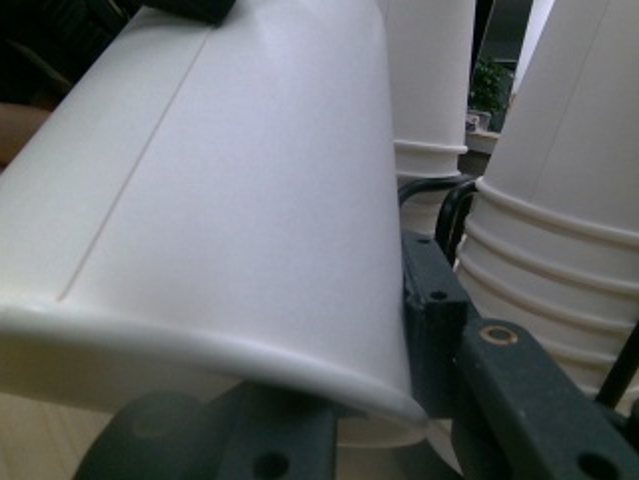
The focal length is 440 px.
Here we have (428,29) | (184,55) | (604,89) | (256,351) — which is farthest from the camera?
(428,29)

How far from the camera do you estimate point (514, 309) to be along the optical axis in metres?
0.159

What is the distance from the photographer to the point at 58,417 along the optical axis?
211mm

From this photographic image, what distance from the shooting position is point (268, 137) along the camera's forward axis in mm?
73

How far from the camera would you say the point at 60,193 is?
0.206 ft

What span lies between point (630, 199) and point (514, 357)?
105mm

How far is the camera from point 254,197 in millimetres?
66

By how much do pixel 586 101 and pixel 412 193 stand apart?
0.258ft

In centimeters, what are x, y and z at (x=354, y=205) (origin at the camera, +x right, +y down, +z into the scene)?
(0.6, -0.6, 7.8)

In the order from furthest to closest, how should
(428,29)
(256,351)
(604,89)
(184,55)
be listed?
(428,29), (604,89), (184,55), (256,351)

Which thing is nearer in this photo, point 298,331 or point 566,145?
point 298,331

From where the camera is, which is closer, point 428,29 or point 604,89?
point 604,89

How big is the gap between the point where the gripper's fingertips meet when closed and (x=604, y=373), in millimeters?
103

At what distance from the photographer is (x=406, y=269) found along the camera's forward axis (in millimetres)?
88

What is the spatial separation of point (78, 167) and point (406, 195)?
0.500 ft

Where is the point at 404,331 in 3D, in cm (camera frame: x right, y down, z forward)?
(1.6, 1.7, 7.9)

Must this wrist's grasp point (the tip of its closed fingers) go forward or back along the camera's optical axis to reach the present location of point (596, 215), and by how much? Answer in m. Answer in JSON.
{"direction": "forward", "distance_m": 0.026}

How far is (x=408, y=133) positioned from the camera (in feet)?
0.659

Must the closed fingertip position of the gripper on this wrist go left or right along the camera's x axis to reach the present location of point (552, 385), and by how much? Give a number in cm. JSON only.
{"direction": "right", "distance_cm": 1.7}

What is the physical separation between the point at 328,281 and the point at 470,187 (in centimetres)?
14.2

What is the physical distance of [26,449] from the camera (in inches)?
7.53

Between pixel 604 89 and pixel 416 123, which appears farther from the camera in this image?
pixel 416 123

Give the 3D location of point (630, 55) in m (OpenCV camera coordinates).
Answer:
(0.098, -0.058, 0.131)

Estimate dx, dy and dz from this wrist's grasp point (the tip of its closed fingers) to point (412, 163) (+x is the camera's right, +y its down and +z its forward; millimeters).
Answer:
(30, -43, 91)

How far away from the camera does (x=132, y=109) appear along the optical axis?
2.87 inches

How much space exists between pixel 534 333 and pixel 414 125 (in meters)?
0.105

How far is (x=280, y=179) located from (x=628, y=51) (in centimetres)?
13.0
